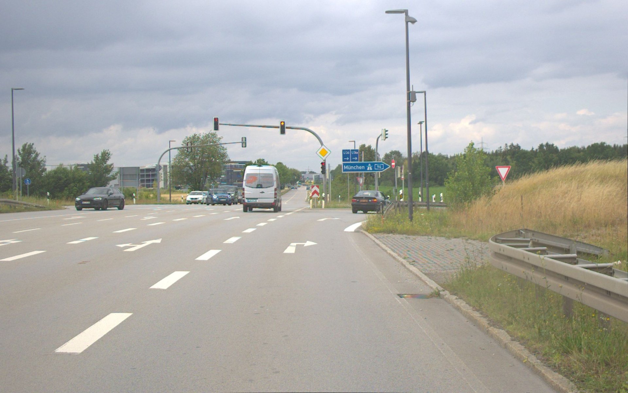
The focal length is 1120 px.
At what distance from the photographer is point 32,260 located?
2250cm

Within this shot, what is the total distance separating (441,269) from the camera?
66.1 feet

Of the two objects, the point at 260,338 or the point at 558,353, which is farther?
the point at 260,338

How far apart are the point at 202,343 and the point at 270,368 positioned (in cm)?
160

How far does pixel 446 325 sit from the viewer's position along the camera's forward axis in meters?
12.7

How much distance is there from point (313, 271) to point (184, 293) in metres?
4.78

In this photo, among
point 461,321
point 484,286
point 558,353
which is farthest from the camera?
point 484,286

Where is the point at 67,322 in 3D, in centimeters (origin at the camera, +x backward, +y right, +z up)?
(-1263, -276, -145)

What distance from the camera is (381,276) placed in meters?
19.2

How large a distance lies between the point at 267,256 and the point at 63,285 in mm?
8246

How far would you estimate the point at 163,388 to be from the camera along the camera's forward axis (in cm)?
865

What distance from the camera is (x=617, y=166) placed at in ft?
175

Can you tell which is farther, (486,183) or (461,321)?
(486,183)

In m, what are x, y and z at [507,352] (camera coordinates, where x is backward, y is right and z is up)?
(-10.35, 1.80, -1.47)

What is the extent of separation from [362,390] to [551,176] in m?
44.5

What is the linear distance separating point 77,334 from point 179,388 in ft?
11.1

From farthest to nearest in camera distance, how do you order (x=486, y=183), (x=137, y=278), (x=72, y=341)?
(x=486, y=183) → (x=137, y=278) → (x=72, y=341)

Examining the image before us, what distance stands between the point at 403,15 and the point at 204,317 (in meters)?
23.6

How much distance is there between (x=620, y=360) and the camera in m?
8.85

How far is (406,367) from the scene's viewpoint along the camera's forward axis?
9.65 metres

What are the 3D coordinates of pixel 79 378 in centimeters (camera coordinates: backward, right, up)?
(-898, -186, -148)

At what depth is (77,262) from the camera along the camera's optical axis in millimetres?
22137

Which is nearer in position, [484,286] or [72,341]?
[72,341]
